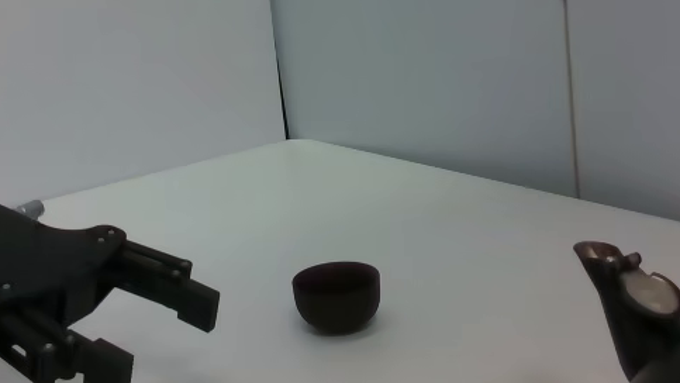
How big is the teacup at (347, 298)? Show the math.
True size ≈ 4.8 cm
Opposite edges: (294, 298), (379, 298)
Size in pixels = 379 - 294 = 85 px
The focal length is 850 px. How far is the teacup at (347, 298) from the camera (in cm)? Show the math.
Depth = focal length · true size / size in pixels = 850 · 4.8 / 85 = 48.0 cm
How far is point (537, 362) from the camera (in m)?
0.432
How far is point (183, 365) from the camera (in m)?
0.473
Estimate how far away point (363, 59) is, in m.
0.880
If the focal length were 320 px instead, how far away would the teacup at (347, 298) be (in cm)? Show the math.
Depth = focal length · true size / size in pixels = 320 · 4.8 / 85 = 18.1 cm
